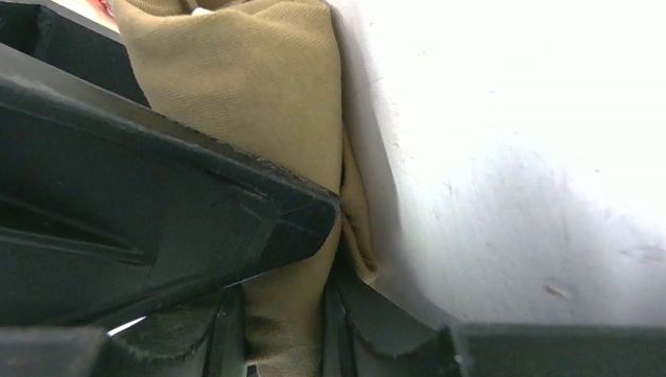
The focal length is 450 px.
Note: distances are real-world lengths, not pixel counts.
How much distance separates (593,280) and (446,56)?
0.03m

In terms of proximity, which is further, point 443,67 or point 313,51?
point 313,51

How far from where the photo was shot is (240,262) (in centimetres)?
8.6

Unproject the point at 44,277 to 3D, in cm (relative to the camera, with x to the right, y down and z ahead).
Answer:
(-5.0, 1.5, 7.3)

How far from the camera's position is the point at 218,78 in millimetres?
88

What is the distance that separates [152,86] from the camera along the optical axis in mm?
91

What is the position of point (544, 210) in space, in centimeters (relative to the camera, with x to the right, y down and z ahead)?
(2.6, 0.3, 5.8)

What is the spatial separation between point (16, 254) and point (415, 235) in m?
0.07

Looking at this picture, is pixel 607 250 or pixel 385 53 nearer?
pixel 607 250

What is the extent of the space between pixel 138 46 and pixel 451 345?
0.08 m

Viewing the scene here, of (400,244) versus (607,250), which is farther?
(400,244)

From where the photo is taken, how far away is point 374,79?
84 millimetres

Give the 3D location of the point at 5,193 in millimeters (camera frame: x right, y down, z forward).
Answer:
(-51, 1, 66)

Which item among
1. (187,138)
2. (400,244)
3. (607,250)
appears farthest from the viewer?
(400,244)

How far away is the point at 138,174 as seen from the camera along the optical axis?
0.07m

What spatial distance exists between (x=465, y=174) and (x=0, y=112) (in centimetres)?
6.8

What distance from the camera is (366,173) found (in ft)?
0.34

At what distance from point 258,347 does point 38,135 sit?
76 mm

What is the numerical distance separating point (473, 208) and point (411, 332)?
0.02m

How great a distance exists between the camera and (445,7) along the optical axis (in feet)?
0.20

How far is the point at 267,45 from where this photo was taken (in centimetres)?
8.7

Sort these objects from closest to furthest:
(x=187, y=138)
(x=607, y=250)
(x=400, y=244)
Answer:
(x=607, y=250), (x=187, y=138), (x=400, y=244)

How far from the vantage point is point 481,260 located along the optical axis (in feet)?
0.25
